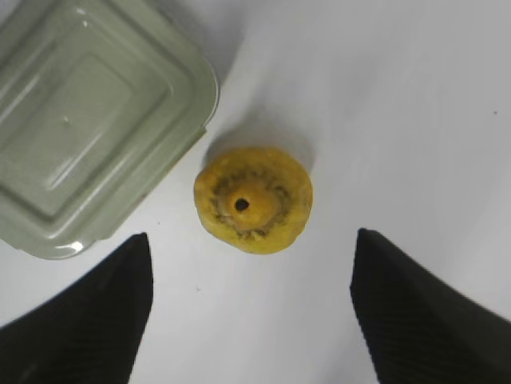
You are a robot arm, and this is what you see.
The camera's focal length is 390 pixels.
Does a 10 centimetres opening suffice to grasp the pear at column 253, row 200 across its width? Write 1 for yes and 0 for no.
1
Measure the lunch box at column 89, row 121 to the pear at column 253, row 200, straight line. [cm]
9.3 centimetres
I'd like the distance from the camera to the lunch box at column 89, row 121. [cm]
20.0 centimetres
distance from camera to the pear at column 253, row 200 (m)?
0.191 metres
